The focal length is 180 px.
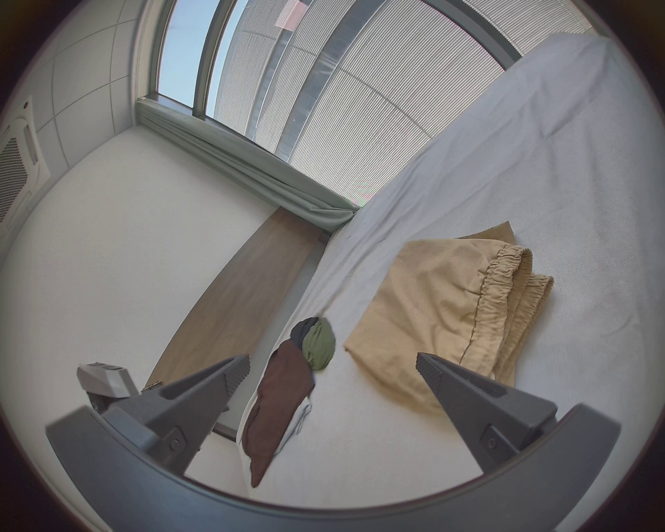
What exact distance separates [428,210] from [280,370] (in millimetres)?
591

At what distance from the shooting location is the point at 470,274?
0.156m

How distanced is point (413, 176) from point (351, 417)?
76.9 cm

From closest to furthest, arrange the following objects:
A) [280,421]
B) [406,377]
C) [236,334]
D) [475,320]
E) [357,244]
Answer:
[475,320] < [406,377] < [280,421] < [357,244] < [236,334]

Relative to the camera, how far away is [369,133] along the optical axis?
0.890 m

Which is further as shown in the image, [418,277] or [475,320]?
[418,277]

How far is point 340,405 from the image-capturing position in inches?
10.59

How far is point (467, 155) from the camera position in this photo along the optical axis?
1.150 ft

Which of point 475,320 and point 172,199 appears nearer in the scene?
point 475,320

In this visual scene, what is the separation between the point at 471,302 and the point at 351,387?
0.246m

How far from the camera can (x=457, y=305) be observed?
154 millimetres

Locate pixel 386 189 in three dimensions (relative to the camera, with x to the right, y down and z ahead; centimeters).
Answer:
(29.1, -41.3, 89.3)

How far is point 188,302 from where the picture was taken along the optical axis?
806 millimetres

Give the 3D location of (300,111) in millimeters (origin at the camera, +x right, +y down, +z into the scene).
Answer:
(-196, -979, 906)

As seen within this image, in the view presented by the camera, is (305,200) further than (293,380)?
Yes

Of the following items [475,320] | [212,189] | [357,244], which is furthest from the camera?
[212,189]

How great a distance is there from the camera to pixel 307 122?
0.945 metres

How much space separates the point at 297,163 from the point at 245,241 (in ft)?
2.139

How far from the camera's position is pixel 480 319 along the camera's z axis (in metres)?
0.127

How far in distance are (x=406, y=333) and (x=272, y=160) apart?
1.273m

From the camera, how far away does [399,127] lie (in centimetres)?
81.5

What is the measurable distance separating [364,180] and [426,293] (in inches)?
42.75

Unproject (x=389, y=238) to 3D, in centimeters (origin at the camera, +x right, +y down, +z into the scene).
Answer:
(16.6, -8.0, 50.0)
